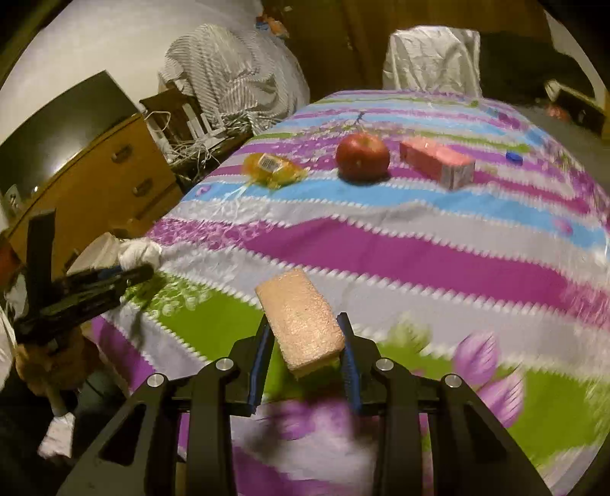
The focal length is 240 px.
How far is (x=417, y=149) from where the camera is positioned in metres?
0.293

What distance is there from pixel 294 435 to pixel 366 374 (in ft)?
0.261

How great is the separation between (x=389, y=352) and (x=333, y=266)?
90 mm

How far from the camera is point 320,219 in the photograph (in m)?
0.241

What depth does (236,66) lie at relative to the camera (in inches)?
42.08

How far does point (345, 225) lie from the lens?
235 millimetres

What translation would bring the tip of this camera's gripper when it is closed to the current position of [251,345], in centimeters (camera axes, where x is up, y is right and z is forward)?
(0.3, -2.2, -4.2)

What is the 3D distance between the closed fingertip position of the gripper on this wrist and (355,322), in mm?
47

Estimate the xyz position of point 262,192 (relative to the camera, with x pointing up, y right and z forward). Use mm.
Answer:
(104, -65, 348)

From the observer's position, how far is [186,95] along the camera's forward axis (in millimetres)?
1148

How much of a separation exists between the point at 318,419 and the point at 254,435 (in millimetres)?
43

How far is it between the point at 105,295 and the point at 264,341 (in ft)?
0.519

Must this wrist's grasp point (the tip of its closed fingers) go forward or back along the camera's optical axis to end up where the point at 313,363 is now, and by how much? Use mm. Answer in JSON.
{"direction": "back", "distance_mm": 36}

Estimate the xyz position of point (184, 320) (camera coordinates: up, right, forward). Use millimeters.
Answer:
(-57, -115, 199)

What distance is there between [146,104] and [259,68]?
32.36 inches

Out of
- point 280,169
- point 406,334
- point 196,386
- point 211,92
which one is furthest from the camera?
point 211,92

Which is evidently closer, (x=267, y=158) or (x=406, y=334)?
(x=406, y=334)

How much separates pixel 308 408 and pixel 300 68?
2601mm

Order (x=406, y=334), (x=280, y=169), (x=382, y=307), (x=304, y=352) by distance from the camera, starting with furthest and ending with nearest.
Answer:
(x=280, y=169), (x=382, y=307), (x=406, y=334), (x=304, y=352)

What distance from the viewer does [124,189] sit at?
28.48 inches

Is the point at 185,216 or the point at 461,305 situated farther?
the point at 185,216

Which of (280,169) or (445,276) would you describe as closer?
(445,276)

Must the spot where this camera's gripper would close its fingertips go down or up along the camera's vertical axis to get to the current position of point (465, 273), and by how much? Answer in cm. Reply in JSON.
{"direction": "up", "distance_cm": 2.5}

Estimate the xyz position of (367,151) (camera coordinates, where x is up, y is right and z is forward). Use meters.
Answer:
(0.144, 0.083, 0.281)

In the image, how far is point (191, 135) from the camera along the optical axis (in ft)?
4.032

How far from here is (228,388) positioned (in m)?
0.066

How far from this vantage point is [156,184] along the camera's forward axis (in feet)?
2.803
